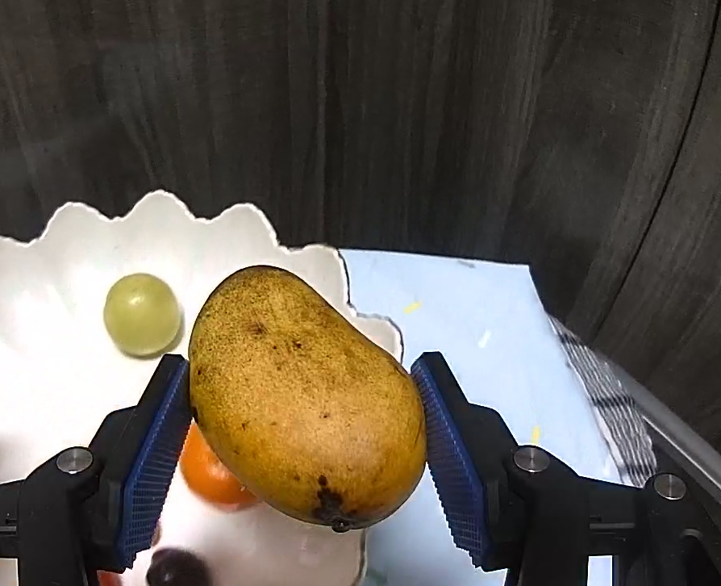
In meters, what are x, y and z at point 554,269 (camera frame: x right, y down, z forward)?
(0.156, -0.015, 0.379)

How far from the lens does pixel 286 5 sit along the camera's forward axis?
43.4 cm

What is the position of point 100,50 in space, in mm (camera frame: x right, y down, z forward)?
(-222, -206, 348)

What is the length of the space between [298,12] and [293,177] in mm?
203

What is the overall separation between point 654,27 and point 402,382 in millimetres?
266

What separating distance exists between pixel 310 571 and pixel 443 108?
361 millimetres

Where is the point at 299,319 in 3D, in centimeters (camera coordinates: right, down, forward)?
(-1.4, 0.6, 11.7)

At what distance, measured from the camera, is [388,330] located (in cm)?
23.1

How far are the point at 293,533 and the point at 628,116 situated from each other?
304 mm

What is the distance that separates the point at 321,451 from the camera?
0.316ft

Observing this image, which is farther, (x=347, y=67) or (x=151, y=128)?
(x=347, y=67)

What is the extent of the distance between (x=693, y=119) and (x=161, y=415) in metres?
0.305

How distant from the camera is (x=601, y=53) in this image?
0.869ft

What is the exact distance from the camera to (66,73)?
1.116 ft

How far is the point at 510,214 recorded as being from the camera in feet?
1.294

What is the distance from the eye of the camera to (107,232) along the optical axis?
0.286m

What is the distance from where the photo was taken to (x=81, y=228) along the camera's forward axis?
0.279 m

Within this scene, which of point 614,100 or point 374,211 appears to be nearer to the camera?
point 614,100

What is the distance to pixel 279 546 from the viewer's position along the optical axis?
20.3 cm

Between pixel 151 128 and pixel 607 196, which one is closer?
pixel 607 196

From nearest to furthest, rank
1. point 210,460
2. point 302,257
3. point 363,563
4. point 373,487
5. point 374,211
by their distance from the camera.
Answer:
point 373,487 < point 363,563 < point 210,460 < point 302,257 < point 374,211

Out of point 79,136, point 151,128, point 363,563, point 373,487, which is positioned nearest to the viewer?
point 373,487

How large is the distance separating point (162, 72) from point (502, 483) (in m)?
0.448
